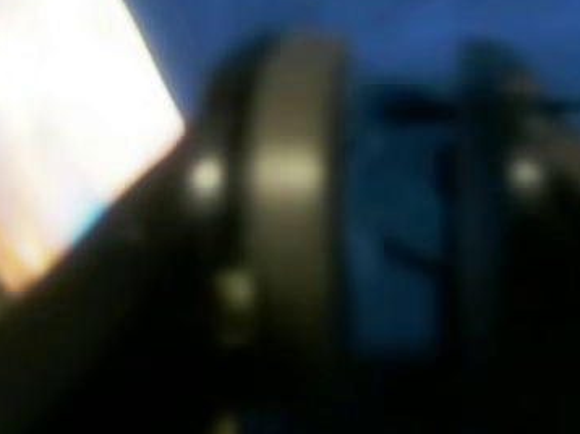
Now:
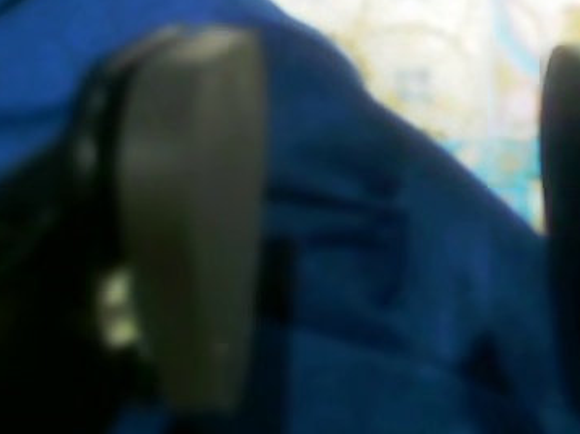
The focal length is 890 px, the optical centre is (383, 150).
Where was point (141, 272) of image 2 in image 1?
on the gripper
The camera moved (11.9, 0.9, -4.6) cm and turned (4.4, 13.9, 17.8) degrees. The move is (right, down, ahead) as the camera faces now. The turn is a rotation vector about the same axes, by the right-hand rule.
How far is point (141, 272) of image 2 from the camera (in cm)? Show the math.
In image 1: it moves with the camera, so can't triangulate
Estimated depth ~ 8.7 cm
